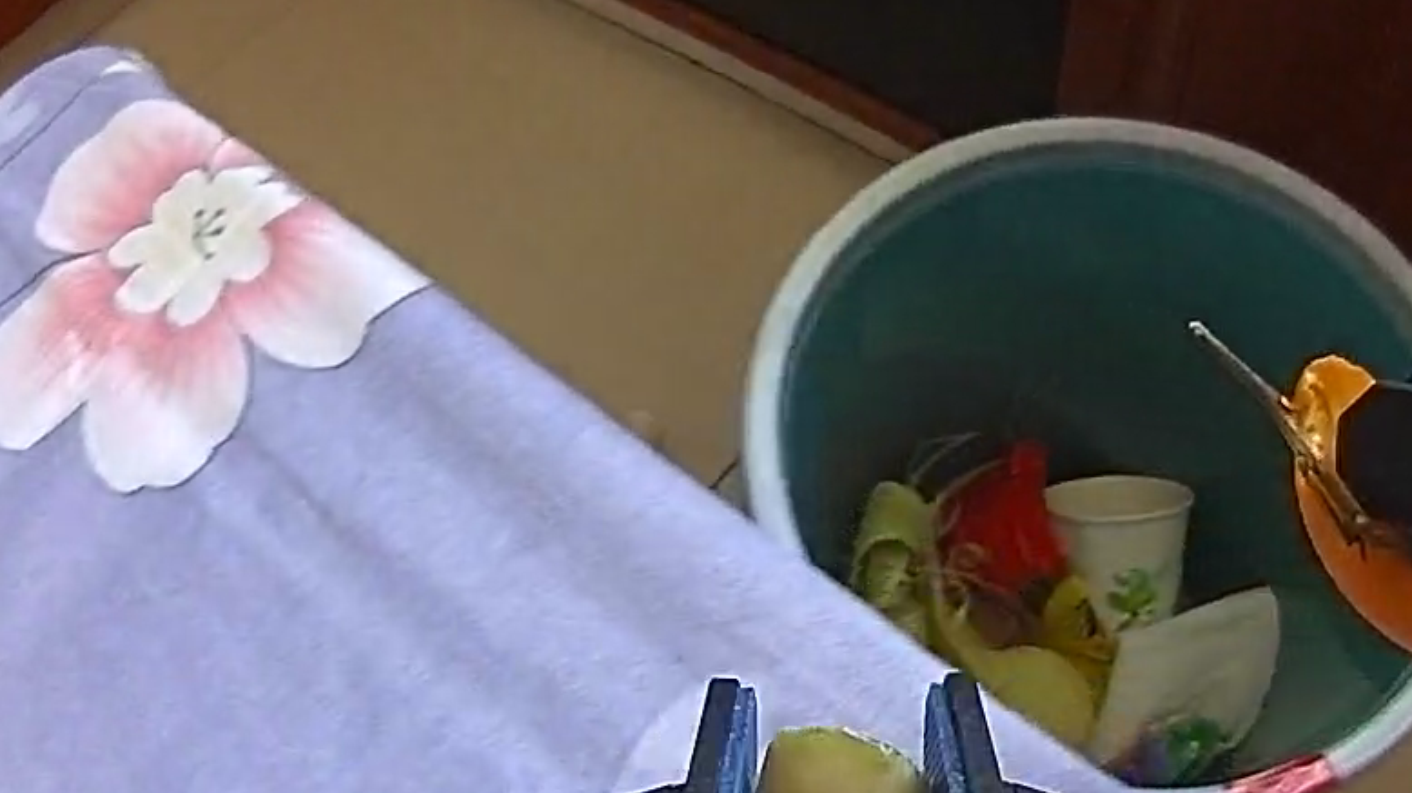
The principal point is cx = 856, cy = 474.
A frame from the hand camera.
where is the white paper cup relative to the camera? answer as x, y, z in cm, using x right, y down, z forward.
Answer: (12.5, 3.7, 46.9)
